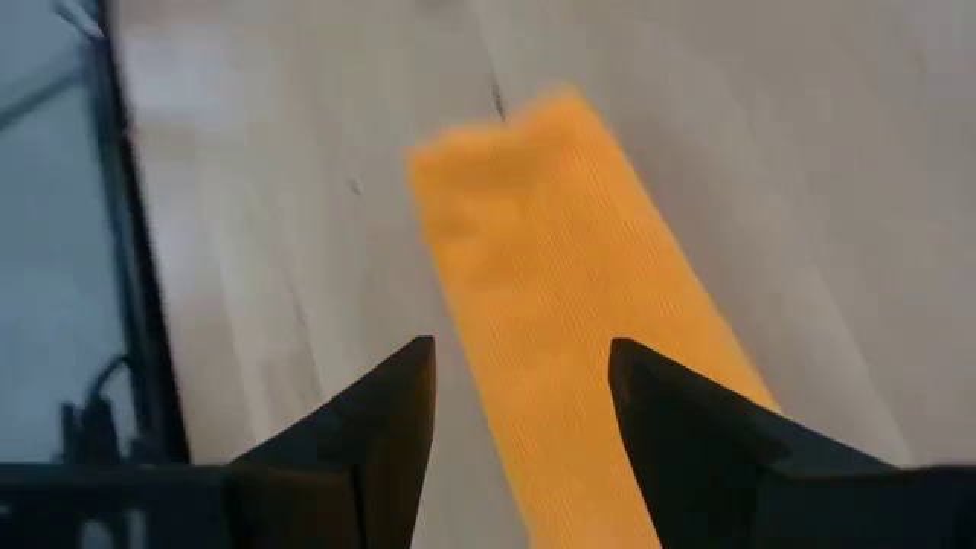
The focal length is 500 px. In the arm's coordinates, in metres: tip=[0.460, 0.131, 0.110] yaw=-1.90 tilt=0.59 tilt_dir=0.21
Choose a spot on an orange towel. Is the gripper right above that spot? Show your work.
Orange towel: at (565, 269)
Spot straight below the gripper: (599, 353)
Offset right in the image ≈ -0.014 m
Offset up in the image ≈ 0.038 m
Image right, in the arm's axes = (cos(yaw), sin(yaw)) = (cos(-1.90), sin(-1.90)) = (-0.323, -0.946)
Image up, in the arm's axes = (-sin(yaw), cos(yaw)) = (0.946, -0.323)
Move = offset right × image right + offset up × image up = -0.014 × (-0.323, -0.946) + 0.038 × (0.946, -0.323) = (0.040, 0.001) m
Goal = tip + move = (0.460, 0.131) + (0.040, 0.001) = (0.500, 0.132) m
Distance to move = √(0.040² + 0.001²) = 0.040 m
Lined up (within 0.02 m)? 0.040 ≥ 0.02, so no
